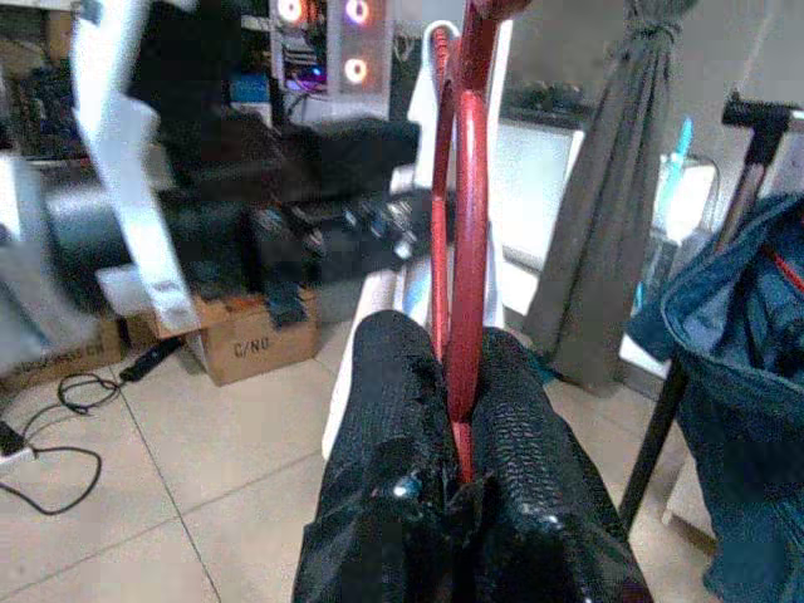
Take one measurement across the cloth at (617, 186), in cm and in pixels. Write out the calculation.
Real size: about 19.4 cm
Opposite edges: (571, 175), (653, 196)
Apparent size = sqrt((653 - 571)^2 + (196 - 175)^2) = 85 px
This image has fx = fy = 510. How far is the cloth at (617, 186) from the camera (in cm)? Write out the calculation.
Distance from the camera = focal length * real size / apparent size = 510 * 19.4 / 85 = 116.4 cm
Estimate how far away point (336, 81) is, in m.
1.268
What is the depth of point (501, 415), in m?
0.067
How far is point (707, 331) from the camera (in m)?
0.525
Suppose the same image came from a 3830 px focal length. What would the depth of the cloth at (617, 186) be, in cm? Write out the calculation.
Distance from the camera = focal length * real size / apparent size = 3830 * 19.4 / 85 = 874.1 cm
